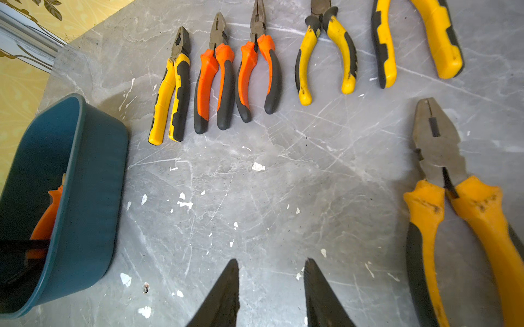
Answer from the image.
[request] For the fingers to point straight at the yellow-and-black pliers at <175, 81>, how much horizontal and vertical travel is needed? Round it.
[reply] The offset is 14cm to the left and 7cm up.
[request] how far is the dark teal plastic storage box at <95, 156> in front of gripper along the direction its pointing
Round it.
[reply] 14cm in the pointing direction.
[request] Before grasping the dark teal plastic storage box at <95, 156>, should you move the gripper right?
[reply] No.
